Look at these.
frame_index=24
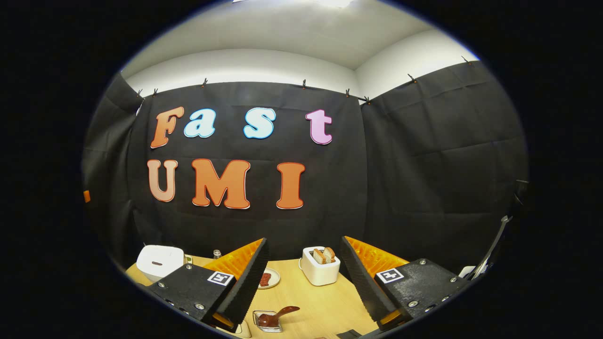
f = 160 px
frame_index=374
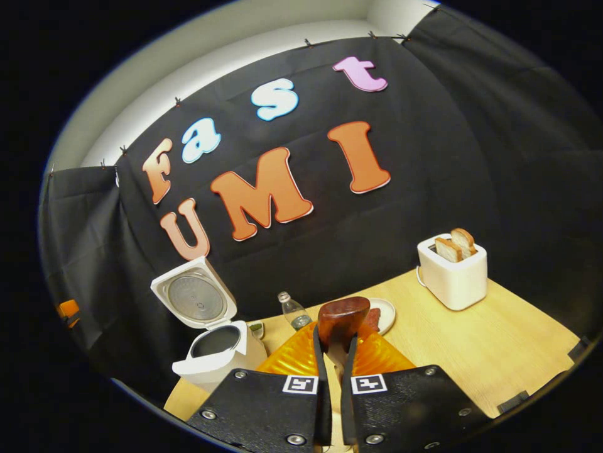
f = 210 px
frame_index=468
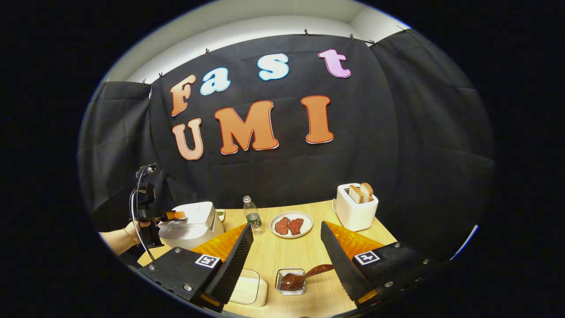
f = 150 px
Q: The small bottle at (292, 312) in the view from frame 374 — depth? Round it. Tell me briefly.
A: About 47 centimeters from the camera.
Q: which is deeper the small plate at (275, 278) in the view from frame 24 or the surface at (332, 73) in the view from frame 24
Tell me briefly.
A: Farther: the surface at (332, 73) in the view from frame 24
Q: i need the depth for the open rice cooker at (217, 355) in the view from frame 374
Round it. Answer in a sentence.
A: It's roughly 32 centimeters from the lens.
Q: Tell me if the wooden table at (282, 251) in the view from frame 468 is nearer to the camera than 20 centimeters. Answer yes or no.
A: no
